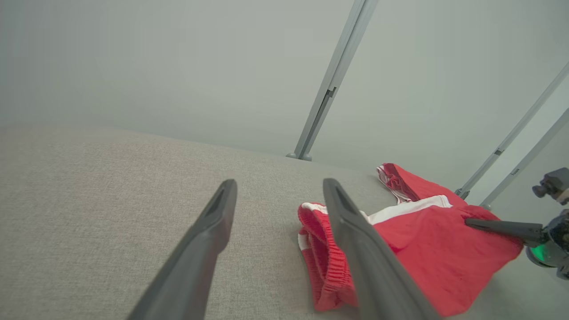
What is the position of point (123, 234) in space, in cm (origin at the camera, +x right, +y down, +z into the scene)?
(-16.0, 6.5, 21.3)

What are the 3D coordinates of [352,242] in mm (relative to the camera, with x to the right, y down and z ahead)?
(23, 25, 74)

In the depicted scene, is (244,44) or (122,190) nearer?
(122,190)

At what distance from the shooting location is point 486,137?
1027mm

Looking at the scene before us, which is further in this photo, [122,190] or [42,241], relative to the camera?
[122,190]

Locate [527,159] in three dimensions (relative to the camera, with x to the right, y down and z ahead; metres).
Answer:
(1.175, -0.052, 0.993)

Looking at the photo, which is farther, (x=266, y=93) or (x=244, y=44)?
(x=266, y=93)

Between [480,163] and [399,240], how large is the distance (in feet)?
4.011

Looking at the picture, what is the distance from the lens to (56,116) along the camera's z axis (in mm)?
583

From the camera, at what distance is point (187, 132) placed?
701 millimetres

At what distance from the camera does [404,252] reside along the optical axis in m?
0.288

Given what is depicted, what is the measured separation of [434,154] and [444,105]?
0.241m

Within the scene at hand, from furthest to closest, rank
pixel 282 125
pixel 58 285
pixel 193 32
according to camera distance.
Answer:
pixel 282 125 → pixel 193 32 → pixel 58 285

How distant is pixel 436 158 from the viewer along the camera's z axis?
1.030 meters

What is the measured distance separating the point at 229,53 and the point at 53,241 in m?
0.583

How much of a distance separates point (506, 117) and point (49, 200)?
5.044ft

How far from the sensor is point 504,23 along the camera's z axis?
0.733m

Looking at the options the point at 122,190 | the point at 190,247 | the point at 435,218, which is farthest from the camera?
the point at 435,218

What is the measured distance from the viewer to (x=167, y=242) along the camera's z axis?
0.221 metres

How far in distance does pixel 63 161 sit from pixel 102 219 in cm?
13.2

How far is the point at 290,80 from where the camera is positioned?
0.692 m

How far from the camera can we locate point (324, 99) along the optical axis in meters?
0.760

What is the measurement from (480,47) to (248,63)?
85.4cm
